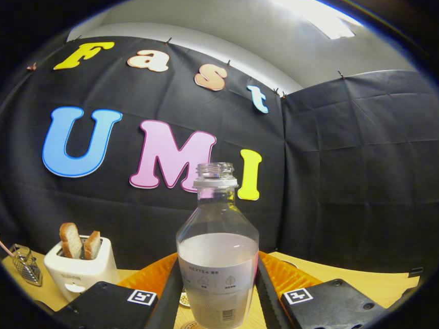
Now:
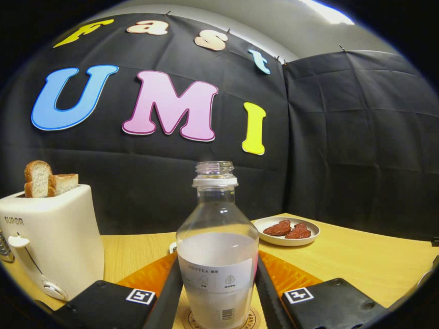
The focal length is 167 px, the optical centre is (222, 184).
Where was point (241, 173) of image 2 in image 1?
hidden
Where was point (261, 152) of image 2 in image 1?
[256, 197]
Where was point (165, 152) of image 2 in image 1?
[168, 203]
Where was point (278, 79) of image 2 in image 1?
[276, 116]
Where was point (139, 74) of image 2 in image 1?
[142, 123]
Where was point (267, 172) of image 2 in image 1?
[261, 215]
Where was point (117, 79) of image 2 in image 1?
[122, 128]
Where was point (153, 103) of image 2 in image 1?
[156, 157]
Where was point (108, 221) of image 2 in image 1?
[121, 262]
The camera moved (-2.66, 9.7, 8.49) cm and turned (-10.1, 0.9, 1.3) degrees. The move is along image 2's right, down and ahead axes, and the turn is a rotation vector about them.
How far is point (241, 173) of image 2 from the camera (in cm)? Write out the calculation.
Match in image 1: hidden, so can't triangulate
Depth by eye ~ 70.9 cm
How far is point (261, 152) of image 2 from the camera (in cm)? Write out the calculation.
Match in image 1: (256, 197)
Lens distortion: too large to triangulate
Depth by eye ~ 78.7 cm
